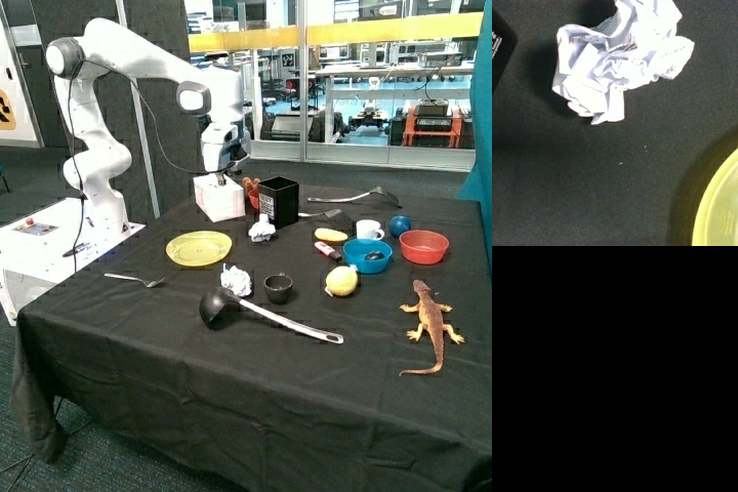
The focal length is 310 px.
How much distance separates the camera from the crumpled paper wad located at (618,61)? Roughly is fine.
19 cm or so.
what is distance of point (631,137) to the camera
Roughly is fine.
Looks like 23 cm.
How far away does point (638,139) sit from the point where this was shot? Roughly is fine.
Looks like 23 cm.
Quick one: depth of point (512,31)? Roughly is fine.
Roughly 22 cm.
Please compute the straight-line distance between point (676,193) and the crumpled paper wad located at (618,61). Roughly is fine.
They're about 11 cm apart.
